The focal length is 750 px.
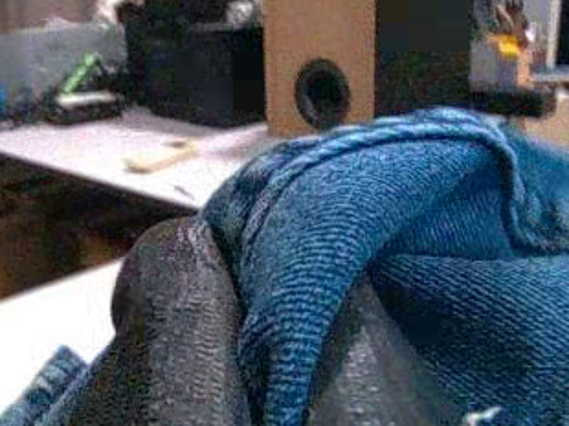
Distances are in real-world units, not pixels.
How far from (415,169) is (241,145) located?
1.042 m

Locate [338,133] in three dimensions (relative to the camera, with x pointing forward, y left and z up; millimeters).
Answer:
(90, -6, 9)

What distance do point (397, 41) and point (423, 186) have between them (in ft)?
3.336

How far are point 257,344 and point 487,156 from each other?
45 millimetres

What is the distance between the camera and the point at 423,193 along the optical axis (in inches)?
3.48

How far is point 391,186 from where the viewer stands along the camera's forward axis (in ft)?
0.279

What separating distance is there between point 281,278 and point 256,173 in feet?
0.072

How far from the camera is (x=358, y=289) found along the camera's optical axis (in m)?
0.083

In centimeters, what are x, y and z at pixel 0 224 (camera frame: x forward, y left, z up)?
(121.0, 47.9, -2.1)

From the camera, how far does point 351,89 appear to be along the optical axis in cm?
108.6

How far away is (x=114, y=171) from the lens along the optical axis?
100.2 centimetres

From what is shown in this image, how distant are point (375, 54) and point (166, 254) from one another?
0.999m

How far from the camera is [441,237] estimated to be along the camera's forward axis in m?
0.093

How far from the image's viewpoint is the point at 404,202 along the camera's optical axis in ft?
0.282

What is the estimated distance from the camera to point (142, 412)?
60 millimetres

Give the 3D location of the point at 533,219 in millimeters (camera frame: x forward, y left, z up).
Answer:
(101, -32, -1)

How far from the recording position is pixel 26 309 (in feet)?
2.086

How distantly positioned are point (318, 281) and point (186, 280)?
1.4 cm
